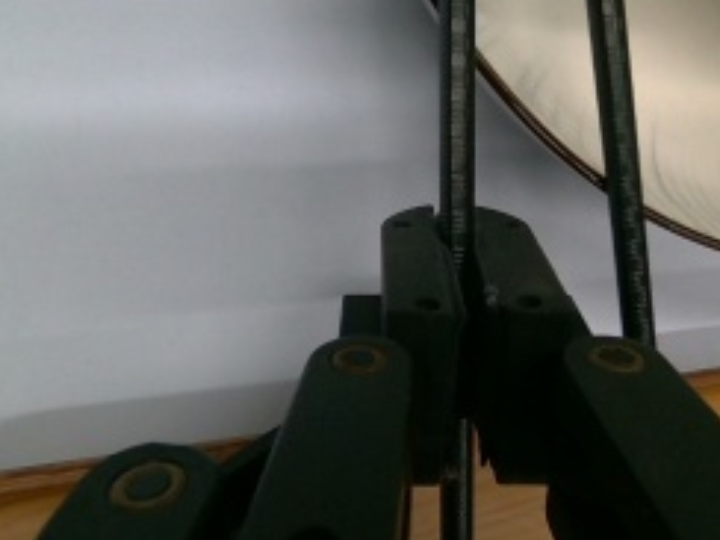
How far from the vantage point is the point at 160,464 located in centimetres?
6.1

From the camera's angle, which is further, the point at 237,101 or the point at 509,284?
the point at 237,101

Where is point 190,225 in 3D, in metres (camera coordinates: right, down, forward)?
(-0.029, -0.008, 0.114)

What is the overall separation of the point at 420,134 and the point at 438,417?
0.206 ft

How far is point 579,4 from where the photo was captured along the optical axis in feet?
0.407

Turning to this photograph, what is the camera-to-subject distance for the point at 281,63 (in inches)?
4.58

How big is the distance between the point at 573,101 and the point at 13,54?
9.9cm

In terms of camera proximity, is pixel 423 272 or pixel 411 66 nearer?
pixel 423 272

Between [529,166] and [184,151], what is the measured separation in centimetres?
6.5

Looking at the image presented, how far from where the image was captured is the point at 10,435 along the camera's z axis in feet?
0.359

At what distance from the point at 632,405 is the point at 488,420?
2.1 cm

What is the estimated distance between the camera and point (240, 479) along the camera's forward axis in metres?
0.066

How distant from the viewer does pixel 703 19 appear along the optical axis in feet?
0.426

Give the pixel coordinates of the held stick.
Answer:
[455,87]

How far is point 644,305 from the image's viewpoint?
0.086 metres

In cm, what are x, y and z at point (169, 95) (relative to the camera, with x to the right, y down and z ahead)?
(-3.3, -3.0, 11.3)

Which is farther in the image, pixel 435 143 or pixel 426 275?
pixel 435 143

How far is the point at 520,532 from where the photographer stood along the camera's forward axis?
12.2cm
